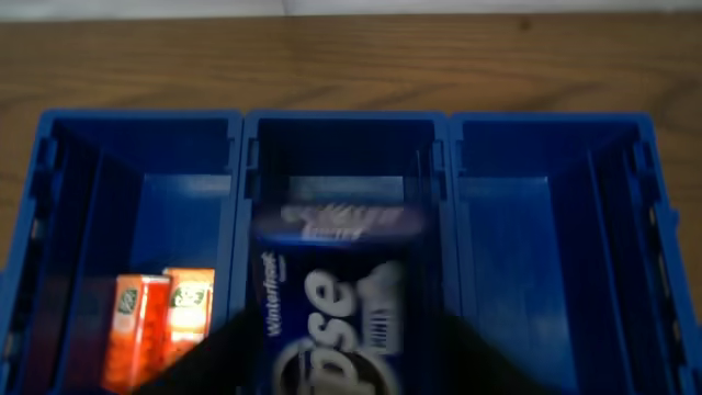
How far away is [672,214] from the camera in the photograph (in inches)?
6.48

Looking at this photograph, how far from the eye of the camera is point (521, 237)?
0.786ft

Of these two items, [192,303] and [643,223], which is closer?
[643,223]

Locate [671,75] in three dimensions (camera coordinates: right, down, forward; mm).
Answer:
(253, -98, 279)

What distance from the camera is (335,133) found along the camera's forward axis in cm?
18.9

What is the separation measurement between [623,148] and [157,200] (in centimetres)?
27.4

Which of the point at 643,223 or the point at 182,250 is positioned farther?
the point at 182,250

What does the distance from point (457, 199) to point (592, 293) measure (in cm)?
10.9

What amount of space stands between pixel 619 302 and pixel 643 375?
0.111ft

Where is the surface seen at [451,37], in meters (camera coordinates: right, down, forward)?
(0.082, -0.131, 0.287)

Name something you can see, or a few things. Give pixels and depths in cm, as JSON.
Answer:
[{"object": "dark blue pack", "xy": [341, 318], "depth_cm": 7.2}]

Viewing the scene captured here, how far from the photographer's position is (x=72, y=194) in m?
0.176

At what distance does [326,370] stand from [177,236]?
190 millimetres

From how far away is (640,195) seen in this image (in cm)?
17.2

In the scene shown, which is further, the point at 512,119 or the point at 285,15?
the point at 285,15

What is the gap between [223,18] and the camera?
0.951 ft

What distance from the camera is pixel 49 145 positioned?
0.545ft

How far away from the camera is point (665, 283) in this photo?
158 mm
